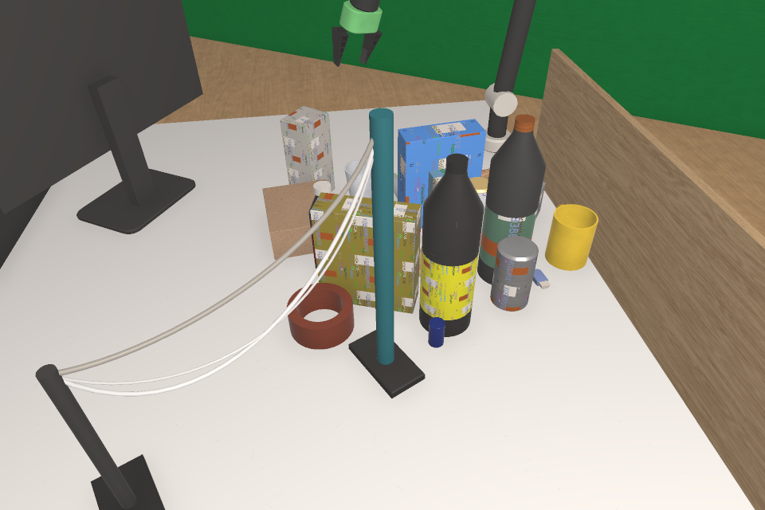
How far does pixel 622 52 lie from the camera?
293.2 centimetres

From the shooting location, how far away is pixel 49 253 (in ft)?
3.622

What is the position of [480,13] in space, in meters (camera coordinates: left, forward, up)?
(-0.562, 3.151, 1.382)

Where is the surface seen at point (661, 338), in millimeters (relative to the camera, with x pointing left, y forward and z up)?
(-593, 1171, -177)

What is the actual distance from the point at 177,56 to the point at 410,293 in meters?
0.785

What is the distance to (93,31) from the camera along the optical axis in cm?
103.2

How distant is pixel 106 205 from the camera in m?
1.217

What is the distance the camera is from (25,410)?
819mm

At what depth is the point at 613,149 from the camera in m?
1.293

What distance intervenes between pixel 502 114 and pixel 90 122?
2.940 ft

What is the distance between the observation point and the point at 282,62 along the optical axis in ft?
12.481

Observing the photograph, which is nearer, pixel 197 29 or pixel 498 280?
pixel 498 280

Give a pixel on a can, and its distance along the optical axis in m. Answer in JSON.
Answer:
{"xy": [513, 272], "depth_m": 0.900}

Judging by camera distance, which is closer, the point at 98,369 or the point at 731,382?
the point at 98,369

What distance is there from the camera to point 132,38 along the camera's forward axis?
1.117 meters

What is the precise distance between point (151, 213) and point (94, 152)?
164mm

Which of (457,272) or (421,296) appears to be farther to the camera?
(421,296)

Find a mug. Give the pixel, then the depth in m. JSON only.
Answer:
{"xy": [570, 241], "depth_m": 0.998}

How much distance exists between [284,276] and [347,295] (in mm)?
168
